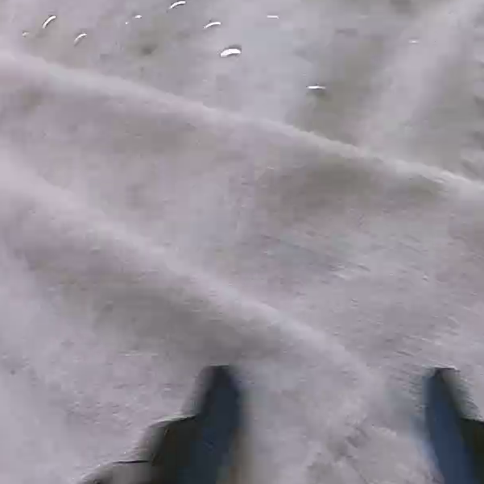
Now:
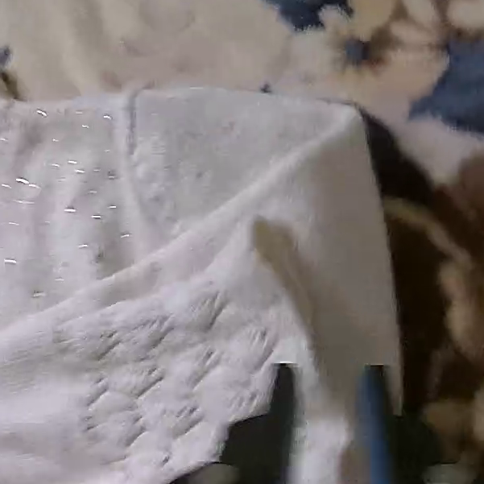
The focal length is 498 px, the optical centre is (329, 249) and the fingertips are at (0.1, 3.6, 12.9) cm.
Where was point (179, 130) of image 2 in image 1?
out of view
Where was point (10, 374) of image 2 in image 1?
[26, 132]
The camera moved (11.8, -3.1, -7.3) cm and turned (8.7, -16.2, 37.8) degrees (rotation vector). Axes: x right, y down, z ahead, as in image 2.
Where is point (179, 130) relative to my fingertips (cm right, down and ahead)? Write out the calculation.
Match in image 1: out of view, so can't triangulate
Depth ≈ 18.9 cm
Right of the camera ≈ -6.0 cm
Down from the camera ≈ -4.8 cm
From the fingertips = (right, down, depth) − fingertips = (-6.0, -4.8, 18.9) − (0.1, 3.6, 12.9) = (-6.1, -8.4, 6.0) cm
Between the fingers? no
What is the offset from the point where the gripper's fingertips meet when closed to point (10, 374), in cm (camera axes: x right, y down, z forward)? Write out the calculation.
Match in image 1: (26, 132)
Lens distortion: too large to triangulate
Depth ≈ 21.6 cm
Right of the camera ≈ -16.7 cm
Down from the camera ≈ 6.5 cm
From the fingertips = (right, down, depth) − fingertips = (-16.7, 6.5, 21.6) − (0.1, 3.6, 12.9) = (-16.8, 2.9, 8.7) cm
Between the fingers? no
